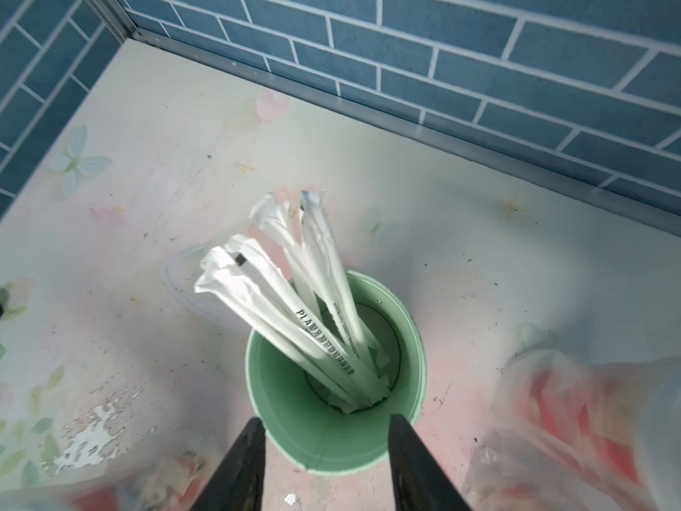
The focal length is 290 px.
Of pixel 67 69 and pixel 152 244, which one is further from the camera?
pixel 67 69

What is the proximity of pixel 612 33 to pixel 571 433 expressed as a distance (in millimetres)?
268

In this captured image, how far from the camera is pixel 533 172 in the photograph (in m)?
0.366

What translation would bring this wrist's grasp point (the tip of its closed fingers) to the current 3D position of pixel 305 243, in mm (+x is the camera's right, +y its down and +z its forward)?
(-11, -59, 51)

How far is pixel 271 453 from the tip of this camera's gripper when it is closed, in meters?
0.256

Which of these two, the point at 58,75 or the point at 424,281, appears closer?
the point at 424,281

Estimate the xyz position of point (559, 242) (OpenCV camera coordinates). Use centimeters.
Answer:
(23.3, -1.2, 32.7)

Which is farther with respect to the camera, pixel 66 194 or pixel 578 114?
pixel 66 194

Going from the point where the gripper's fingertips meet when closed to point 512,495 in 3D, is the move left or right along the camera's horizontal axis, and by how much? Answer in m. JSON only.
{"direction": "right", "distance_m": 0.139}

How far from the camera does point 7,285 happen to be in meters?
0.378

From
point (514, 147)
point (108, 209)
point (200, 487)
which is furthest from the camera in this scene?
point (108, 209)

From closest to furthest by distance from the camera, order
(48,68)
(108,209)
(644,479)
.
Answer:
1. (644,479)
2. (108,209)
3. (48,68)

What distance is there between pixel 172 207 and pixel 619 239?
0.530 metres

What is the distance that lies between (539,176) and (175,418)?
1.646 feet

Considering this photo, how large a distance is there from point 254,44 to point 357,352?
0.424 m

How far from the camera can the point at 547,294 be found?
1.032ft

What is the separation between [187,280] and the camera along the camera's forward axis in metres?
0.355

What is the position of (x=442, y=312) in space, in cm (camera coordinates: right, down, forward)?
(10.9, 5.8, 31.8)

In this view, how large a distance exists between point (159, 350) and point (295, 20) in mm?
407

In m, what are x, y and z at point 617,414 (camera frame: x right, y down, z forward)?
(0.143, 0.077, 0.157)

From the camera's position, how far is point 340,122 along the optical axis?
0.393 m

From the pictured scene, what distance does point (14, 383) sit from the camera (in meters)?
0.339

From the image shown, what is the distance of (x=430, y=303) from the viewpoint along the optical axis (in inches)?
12.67

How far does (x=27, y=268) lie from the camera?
382mm

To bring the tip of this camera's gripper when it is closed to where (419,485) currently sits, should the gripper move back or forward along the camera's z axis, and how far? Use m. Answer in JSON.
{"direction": "back", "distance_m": 0.027}

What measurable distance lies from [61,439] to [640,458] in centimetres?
52.3

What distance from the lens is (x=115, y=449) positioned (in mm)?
308
